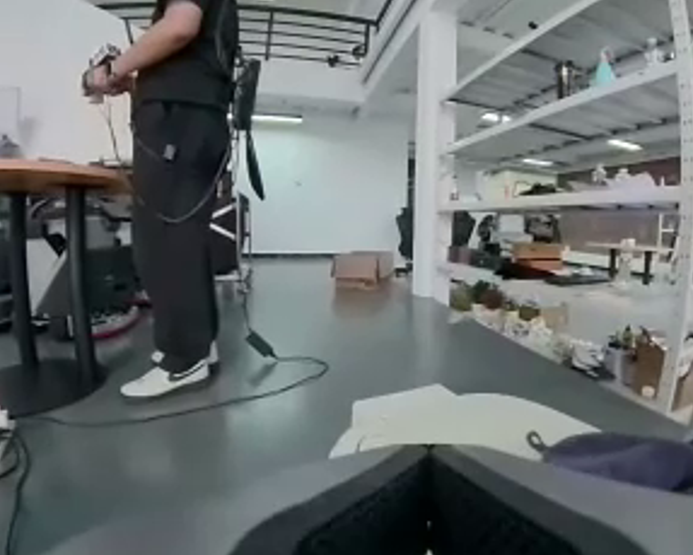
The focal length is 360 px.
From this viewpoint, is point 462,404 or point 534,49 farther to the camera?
point 534,49

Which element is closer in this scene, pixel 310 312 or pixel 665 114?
pixel 665 114

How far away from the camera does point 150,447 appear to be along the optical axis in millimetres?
919

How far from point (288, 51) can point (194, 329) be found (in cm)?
509.0

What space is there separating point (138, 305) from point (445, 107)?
8.785 ft

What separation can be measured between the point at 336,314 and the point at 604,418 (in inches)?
66.83

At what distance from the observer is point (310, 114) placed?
561.3cm

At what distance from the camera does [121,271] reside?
200.8 cm

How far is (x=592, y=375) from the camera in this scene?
4.516 feet

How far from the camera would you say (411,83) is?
4070 mm

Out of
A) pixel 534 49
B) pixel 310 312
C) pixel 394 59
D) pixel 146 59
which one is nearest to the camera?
pixel 146 59

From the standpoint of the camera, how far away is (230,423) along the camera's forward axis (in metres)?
1.068

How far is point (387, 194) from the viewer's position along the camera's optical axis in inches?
235.09

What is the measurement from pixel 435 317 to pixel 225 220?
1586 mm

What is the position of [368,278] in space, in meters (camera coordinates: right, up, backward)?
(0.183, -0.012, -3.141)

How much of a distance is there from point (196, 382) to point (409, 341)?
984mm

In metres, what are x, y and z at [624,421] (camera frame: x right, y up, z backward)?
(0.834, -0.463, -0.881)

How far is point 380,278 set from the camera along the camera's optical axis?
3.307m

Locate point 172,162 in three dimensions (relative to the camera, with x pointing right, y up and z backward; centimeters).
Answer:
(-55.1, 34.9, -109.4)

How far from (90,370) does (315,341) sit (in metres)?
0.984

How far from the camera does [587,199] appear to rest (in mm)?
1194

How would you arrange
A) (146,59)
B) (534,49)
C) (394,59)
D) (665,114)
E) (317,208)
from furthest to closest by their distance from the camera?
1. (317,208)
2. (394,59)
3. (534,49)
4. (665,114)
5. (146,59)

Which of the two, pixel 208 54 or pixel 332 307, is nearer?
pixel 208 54
